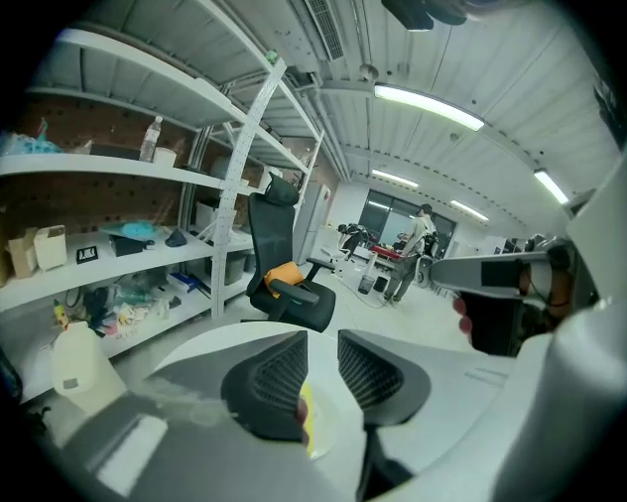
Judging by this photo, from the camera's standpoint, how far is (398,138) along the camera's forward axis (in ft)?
6.686

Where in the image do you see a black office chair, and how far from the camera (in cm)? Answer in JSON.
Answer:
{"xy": [288, 289], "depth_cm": 62.7}

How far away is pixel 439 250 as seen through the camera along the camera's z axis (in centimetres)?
405.6

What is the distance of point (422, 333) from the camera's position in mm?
1541

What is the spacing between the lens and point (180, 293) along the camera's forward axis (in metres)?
0.852

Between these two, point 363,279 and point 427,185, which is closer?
point 363,279

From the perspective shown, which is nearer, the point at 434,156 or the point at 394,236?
the point at 434,156

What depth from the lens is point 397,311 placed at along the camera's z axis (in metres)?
2.005

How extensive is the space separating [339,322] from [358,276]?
5.692 ft

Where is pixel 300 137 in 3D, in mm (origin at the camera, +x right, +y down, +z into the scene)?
(-162, -1335, 1515)

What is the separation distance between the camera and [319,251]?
2904mm

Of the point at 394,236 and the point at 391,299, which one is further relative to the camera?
the point at 394,236

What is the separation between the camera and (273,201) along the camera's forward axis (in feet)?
2.757

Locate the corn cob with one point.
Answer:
[306,426]

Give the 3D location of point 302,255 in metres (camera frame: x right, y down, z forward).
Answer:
(-0.198, 0.078, 2.583)

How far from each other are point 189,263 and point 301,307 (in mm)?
1171

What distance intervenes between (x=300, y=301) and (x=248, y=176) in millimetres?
1636

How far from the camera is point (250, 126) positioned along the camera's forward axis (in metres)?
0.713

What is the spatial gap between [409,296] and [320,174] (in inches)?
132.96
